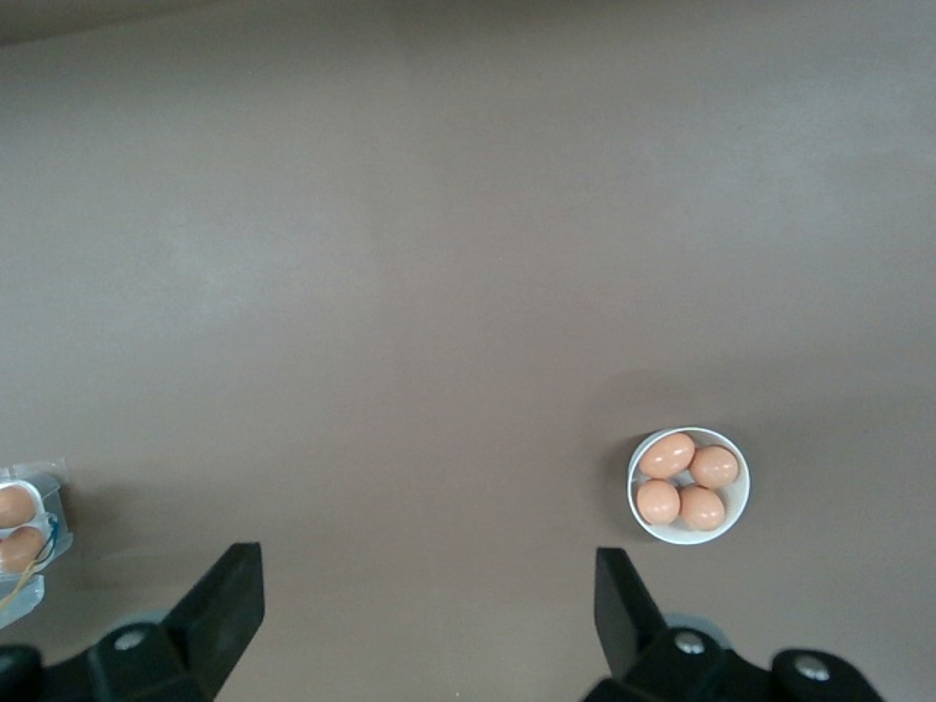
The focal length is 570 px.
In this picture, the egg at pixel x=667, y=457 is left of the gripper or right?
Answer: right
How much more must the gripper move forward for its fingers to be level with the egg at pixel x=667, y=457? In inches, please. Leave out the unit.
Answer: 14.9
